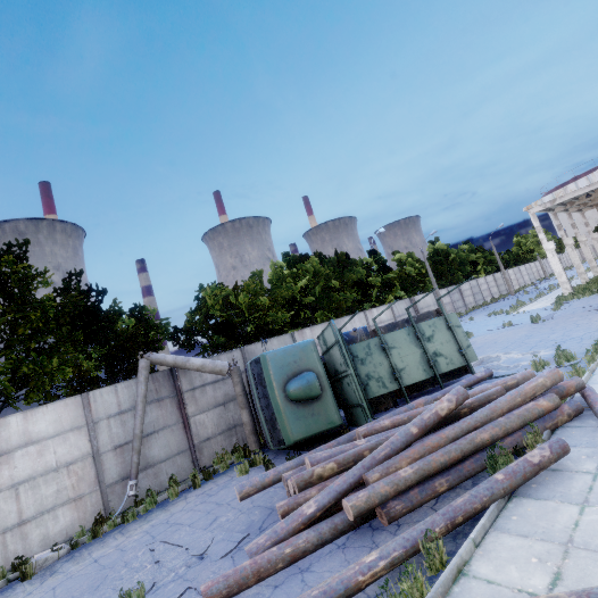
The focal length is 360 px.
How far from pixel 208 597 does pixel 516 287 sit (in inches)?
2642

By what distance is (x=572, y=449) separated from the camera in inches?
292

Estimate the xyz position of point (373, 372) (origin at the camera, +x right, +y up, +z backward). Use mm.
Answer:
(2710, -2681, -13840)

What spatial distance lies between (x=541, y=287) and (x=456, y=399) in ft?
180

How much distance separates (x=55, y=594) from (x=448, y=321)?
13982 mm

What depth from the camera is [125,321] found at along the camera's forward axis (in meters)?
18.4

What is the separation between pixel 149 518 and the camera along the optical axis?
33.2 feet

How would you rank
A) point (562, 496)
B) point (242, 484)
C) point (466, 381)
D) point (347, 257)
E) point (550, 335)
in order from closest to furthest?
point (562, 496)
point (242, 484)
point (466, 381)
point (550, 335)
point (347, 257)

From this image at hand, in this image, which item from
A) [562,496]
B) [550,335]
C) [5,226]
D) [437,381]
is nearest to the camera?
[562,496]

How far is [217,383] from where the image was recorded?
46.0ft

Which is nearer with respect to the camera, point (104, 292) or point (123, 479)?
point (123, 479)

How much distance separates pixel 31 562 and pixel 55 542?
1.56m

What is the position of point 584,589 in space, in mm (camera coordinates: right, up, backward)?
(2871, -2918, -4031)

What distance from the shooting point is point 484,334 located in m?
25.0

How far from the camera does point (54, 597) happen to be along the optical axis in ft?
24.5

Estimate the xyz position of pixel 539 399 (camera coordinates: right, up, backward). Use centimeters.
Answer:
(528, -219, -848)

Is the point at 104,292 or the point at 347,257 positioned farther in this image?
the point at 347,257

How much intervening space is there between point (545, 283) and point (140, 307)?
6137 cm

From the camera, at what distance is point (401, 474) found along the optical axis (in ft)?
22.7

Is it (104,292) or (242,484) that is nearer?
(242,484)

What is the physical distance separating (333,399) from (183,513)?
16.6ft

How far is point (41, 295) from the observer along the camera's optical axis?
74.2 meters

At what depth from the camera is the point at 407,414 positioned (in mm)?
9208
